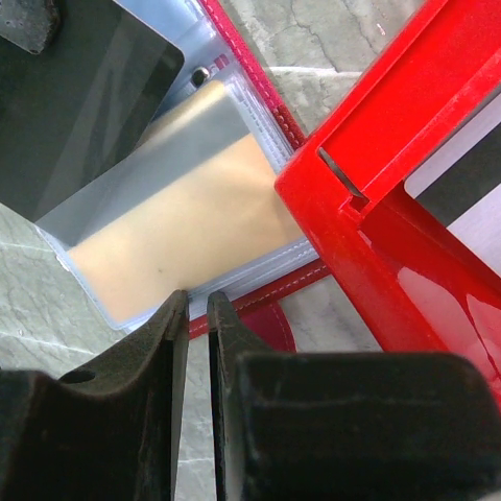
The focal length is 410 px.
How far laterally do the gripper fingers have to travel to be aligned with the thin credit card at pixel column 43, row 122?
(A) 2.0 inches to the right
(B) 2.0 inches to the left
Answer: B
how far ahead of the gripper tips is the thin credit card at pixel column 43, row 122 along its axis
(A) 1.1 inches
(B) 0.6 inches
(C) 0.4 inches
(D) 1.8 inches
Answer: A
